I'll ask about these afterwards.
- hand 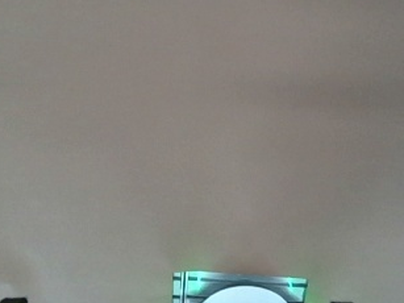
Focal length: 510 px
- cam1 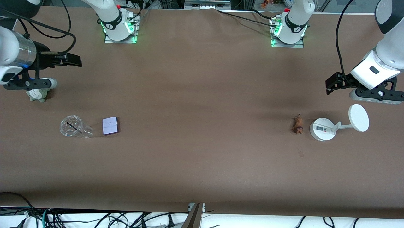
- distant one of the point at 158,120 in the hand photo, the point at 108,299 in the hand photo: the point at 108,299 in the hand photo
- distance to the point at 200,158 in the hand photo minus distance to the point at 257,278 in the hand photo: -11.4 cm
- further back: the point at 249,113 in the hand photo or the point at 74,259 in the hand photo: the point at 74,259 in the hand photo
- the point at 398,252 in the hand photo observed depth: 70.6 cm
